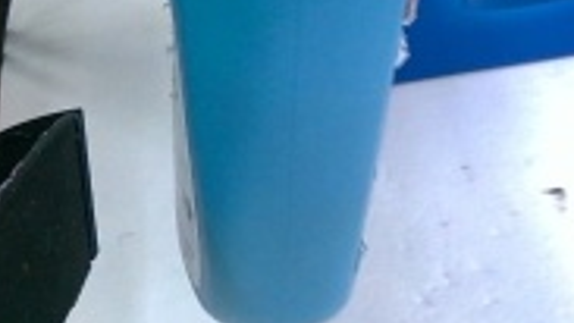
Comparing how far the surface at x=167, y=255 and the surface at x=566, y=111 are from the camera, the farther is the surface at x=566, y=111.
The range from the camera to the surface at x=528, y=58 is 36.2 cm.
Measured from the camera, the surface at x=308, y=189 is 13.5 cm away.
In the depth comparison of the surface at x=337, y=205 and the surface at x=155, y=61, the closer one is the surface at x=337, y=205.
